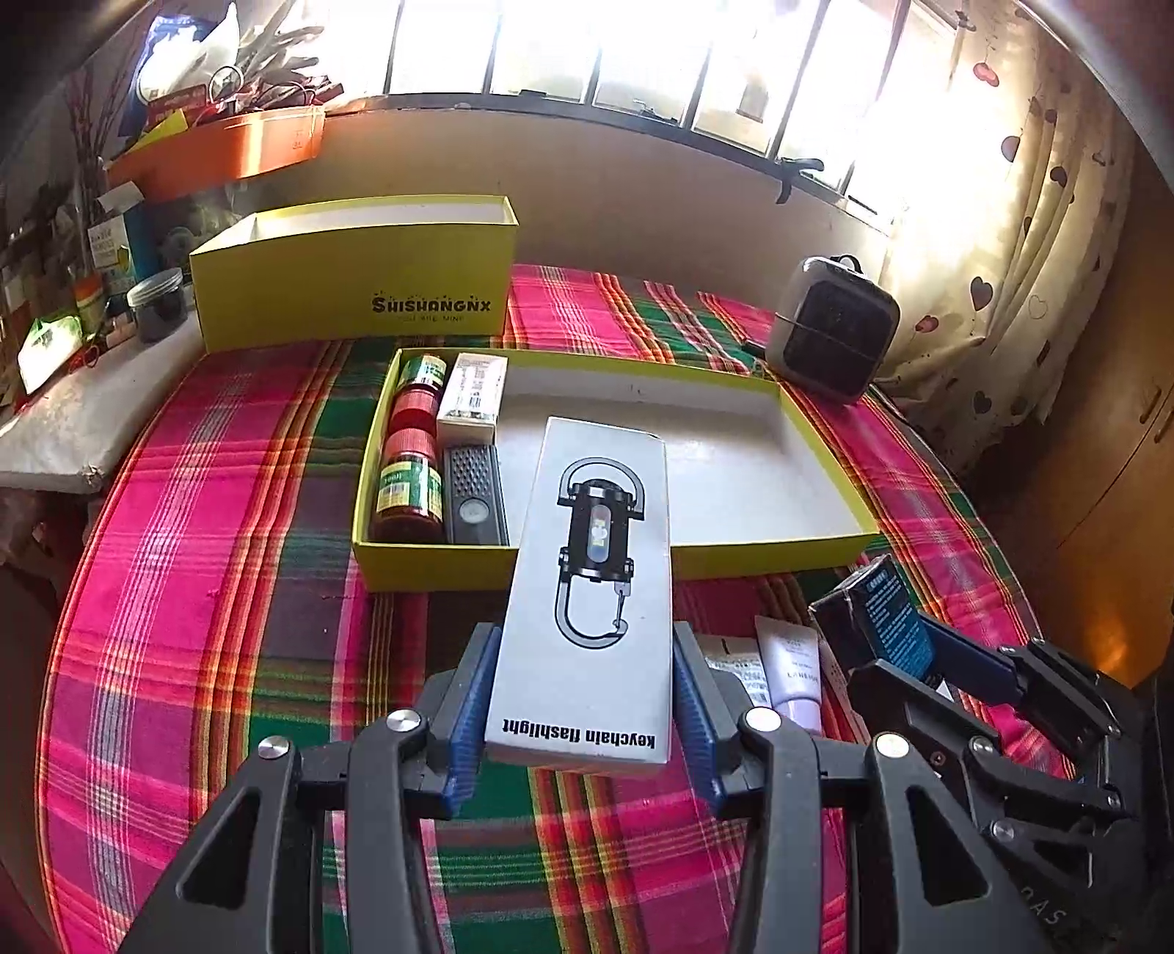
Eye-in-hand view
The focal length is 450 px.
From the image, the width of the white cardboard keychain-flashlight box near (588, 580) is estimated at 4 cm.
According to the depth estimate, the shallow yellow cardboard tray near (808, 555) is 22 cm from the camera.
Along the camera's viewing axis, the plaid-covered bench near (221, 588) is 16 cm out.
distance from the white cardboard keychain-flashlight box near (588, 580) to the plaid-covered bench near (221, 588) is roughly 18 cm
